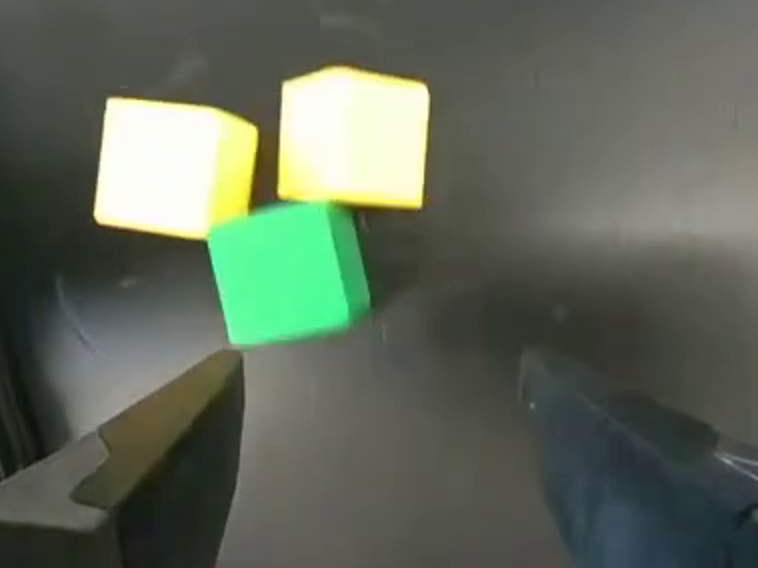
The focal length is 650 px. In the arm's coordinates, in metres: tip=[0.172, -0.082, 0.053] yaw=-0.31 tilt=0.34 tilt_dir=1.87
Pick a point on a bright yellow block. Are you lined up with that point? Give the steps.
Bright yellow block: at (175, 163)
Where the gripper would land: (412, 317)
Error right in the picture: about -0.055 m
Error up in the picture: about 0.040 m
Picture right, in the arm's axes = (cos(yaw), sin(yaw)) = (cos(-0.31), sin(-0.31)) = (0.952, -0.305)
Picture up, in the arm's axes = (-sin(yaw), cos(yaw)) = (0.305, 0.952)
Move = error right * picture right + error up * picture up = -0.055 * (0.952, -0.305) + 0.040 * (0.305, 0.952) = (-0.040, 0.055) m
Target = tip + move = (0.172, -0.082) + (-0.040, 0.055) = (0.132, -0.027) m
Length of the move = sqrt((-0.040)^2 + 0.055^2) = 0.068 m
Lined up (within 0.02 m)? 0.068 >= 0.02, so no
